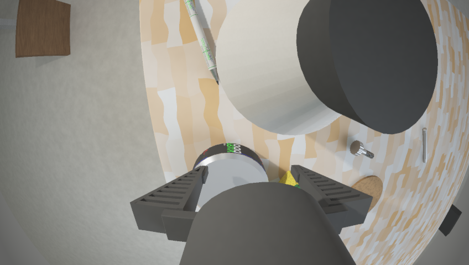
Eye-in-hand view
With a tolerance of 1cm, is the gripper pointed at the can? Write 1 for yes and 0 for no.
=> 0
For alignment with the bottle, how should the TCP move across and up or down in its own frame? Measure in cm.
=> Right 0cm, up 7cm.
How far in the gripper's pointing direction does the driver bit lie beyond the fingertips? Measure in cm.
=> 6cm.
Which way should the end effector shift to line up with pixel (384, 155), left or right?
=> Right.
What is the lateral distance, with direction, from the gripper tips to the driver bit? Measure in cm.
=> Right 33cm.
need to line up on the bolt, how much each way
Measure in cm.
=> Right 14cm, up 0cm.
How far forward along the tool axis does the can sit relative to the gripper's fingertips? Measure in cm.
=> 2cm.
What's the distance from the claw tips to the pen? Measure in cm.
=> 13cm.
